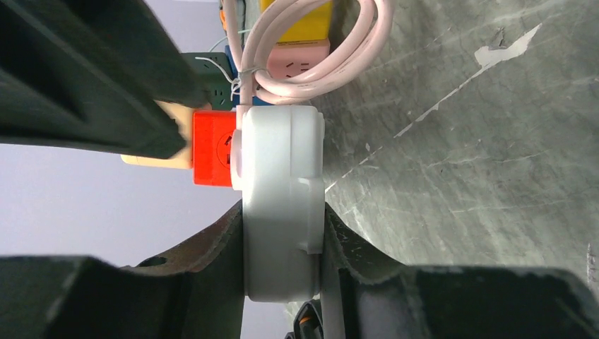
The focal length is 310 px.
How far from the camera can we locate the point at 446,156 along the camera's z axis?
193 mm

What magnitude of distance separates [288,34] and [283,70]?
32 mm

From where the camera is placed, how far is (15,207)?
0.545 meters

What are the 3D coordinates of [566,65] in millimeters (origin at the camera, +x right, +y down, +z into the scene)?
(113, -45, 127)

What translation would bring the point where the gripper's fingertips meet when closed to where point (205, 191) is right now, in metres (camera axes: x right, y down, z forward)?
(-0.198, 0.027, 0.515)

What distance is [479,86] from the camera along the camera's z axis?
0.165 m

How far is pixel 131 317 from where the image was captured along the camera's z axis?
0.153 feet

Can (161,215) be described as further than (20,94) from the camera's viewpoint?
Yes

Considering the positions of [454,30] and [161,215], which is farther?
[161,215]

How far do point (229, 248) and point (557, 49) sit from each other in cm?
15.7

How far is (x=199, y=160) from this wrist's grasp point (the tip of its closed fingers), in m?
0.116

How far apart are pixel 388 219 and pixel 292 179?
0.556ft

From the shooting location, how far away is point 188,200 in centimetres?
64.7

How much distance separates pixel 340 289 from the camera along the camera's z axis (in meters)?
0.069

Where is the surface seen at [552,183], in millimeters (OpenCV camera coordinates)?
(116, 6, 138)

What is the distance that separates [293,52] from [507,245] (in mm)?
220

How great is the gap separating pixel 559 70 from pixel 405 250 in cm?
15.7

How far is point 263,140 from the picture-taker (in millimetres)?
112

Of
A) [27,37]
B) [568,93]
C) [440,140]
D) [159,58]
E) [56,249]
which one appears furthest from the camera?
[56,249]

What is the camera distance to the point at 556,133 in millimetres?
133

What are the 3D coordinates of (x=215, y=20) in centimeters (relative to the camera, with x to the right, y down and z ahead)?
(-22.3, -40.6, 81.7)

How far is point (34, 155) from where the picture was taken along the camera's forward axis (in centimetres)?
57.9

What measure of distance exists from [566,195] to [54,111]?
209mm

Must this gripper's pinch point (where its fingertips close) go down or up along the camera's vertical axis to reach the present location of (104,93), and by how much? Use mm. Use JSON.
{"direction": "up", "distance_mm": 45}

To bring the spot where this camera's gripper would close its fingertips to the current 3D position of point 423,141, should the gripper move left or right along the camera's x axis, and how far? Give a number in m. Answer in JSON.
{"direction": "right", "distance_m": 0.092}

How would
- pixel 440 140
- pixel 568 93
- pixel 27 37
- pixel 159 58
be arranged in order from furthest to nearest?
pixel 440 140, pixel 159 58, pixel 568 93, pixel 27 37

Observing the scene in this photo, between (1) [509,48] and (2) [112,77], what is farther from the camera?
(1) [509,48]
